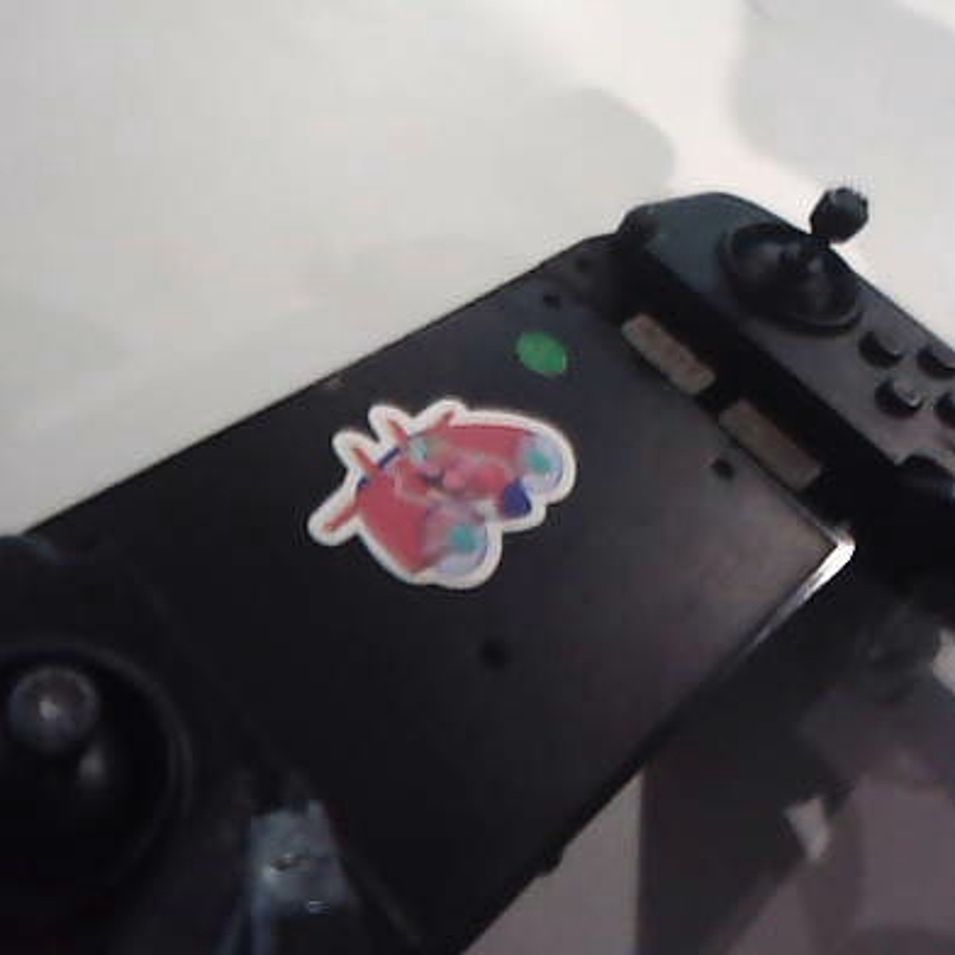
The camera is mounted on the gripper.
(1) What's the depth to the reddish sticker seen at (x=449, y=478)? Answer in inches.
Solution: 7.2 inches
(2) To grasp the reddish sticker seen at (x=449, y=478), what opening width is needed? Answer in inches.
Solution: 1.4 inches
